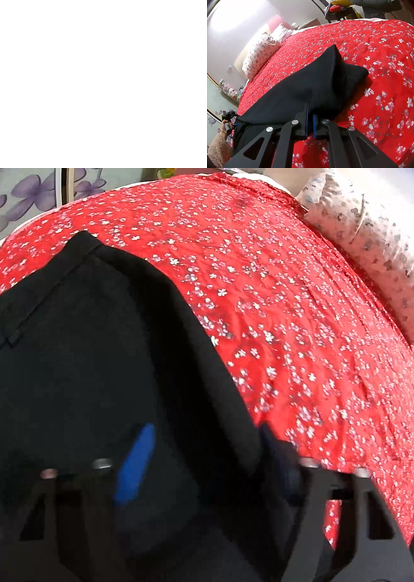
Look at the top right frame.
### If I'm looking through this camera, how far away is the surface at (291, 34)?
124.8 centimetres.

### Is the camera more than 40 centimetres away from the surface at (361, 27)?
No.

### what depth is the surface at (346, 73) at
10.7 centimetres.

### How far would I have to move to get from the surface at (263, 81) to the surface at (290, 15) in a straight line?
167.6 centimetres.

